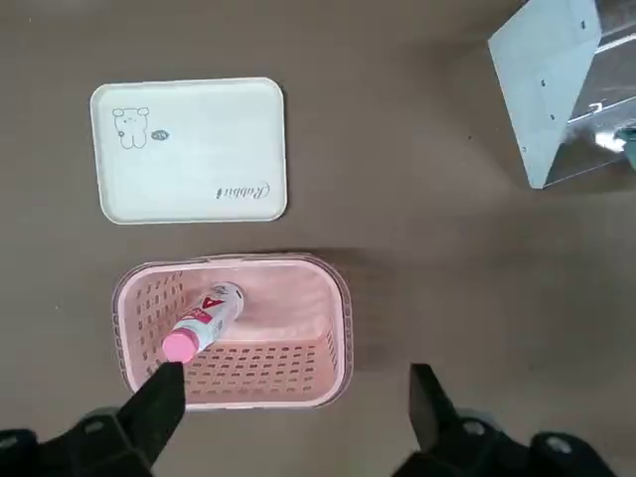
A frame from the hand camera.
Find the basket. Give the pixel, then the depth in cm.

(332, 298), 47.9 cm

